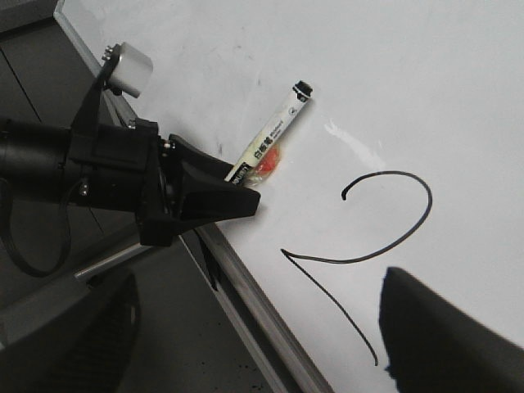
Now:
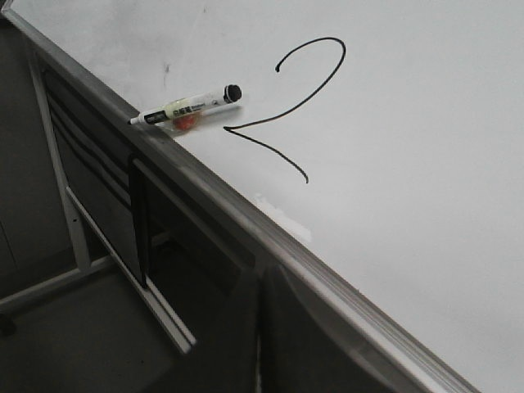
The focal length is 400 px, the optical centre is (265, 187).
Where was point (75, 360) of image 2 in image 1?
[158, 320]
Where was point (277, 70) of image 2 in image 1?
[343, 197]
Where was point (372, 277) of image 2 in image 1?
out of view
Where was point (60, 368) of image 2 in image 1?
[146, 326]
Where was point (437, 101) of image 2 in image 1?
out of view
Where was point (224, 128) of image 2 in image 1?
[282, 250]
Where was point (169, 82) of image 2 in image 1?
hidden
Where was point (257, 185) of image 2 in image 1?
[319, 344]
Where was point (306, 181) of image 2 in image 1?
[375, 363]
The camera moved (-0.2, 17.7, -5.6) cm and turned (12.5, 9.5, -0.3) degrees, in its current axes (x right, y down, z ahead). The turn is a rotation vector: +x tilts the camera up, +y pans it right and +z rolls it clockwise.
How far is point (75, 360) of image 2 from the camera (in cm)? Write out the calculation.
In image 1: (158, 320)
Lens distortion: small
With the camera's turn undone = (158, 320) rotated by (-12.5, -9.5, 0.3) degrees = (65, 439)
Parallax in y = 439 − 360 = 79 px
Pixels from centre = 439 − 187 = 252 px
Depth = (focal length × move down − pixels from centre × move ahead) ÷ parallax = (400 × 17.7 − 252 × (-5.6)) ÷ 79 = (7080 − (-1411.2)) ÷ 79 = 8491.2 ÷ 79 = 107.5 cm
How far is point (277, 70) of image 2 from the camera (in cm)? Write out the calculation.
In image 1: (343, 197)
Lens distortion: small
With the camera's turn undone = (343, 197) rotated by (-12.5, -9.5, 0.3) degrees = (276, 286)
Parallax in y = 286 − 70 = 216 px
Pixels from centre = 286 − 187 = 99 px
Depth = (focal length × move down − pixels from centre × move ahead) ÷ parallax = (400 × 17.7 − 99 × (-5.6)) ÷ 216 = (7080 − (-554.4)) ÷ 216 = 7634.4 ÷ 216 = 35.3 cm
